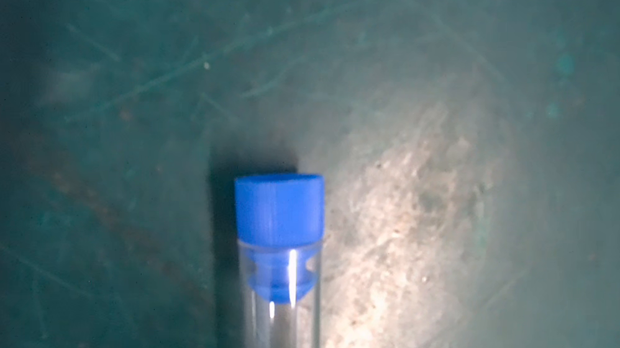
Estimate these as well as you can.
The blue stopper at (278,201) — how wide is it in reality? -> 16 millimetres
